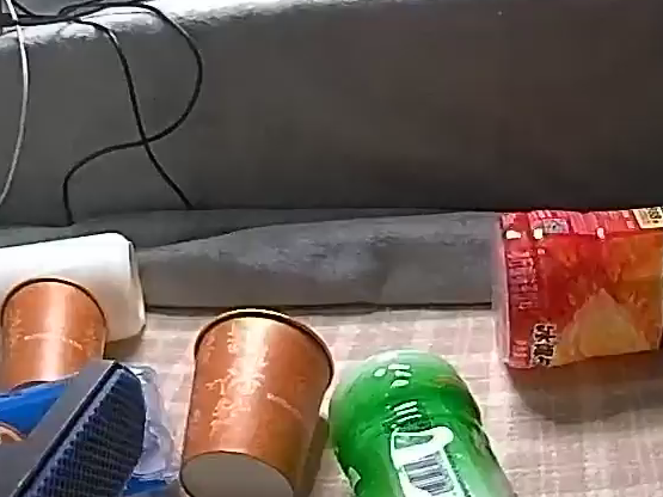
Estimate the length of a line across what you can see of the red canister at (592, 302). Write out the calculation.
Real size ~ 7.8 cm
Edge pixels: (580, 211), (600, 360)
Apparent size = sqrt((600 - 580)**2 + (360 - 211)**2) = 150 px
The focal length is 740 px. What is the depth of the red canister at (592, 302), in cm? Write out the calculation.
Depth = focal length * real size / apparent size = 740 * 7.8 / 150 = 38.5 cm
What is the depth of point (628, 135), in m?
0.48
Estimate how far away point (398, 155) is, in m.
0.49
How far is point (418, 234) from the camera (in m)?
0.46
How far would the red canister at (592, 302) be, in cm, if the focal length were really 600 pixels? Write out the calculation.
Depth = focal length * real size / apparent size = 600 * 7.8 / 150 = 31.2 cm
